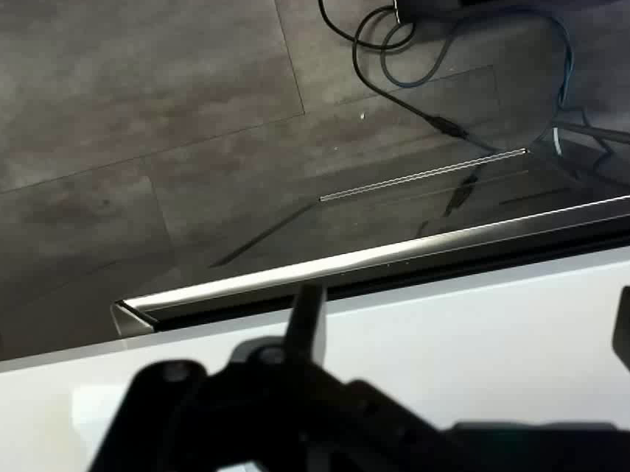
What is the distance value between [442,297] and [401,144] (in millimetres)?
926

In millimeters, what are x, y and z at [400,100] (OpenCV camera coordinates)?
(215, -339, 1346)

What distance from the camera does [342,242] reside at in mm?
653

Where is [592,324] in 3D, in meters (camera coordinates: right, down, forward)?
(0.245, 0.078, 0.456)

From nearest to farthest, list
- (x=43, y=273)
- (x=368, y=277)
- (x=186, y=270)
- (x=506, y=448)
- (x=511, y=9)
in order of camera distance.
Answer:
(x=506, y=448), (x=368, y=277), (x=186, y=270), (x=511, y=9), (x=43, y=273)

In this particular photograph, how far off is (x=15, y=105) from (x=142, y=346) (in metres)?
1.35

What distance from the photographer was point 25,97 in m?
1.62

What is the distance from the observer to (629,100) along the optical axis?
3.938 ft

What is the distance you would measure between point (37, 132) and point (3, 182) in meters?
0.20

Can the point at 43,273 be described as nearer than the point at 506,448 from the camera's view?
No

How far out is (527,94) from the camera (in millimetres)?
1259

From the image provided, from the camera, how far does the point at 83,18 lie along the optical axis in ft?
4.99

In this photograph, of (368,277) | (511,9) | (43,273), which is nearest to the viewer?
(368,277)

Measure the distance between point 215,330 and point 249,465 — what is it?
14.6 centimetres

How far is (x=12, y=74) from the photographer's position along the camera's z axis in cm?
161.9

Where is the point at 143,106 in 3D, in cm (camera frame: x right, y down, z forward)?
(-46.2, -35.2, 153.2)

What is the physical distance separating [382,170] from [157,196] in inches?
25.43

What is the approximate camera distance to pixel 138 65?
1510 mm

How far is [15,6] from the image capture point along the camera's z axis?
1569mm

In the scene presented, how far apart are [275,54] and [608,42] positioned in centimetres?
79.6

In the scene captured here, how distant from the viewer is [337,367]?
52.7 cm

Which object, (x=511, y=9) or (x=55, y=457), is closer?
(x=55, y=457)
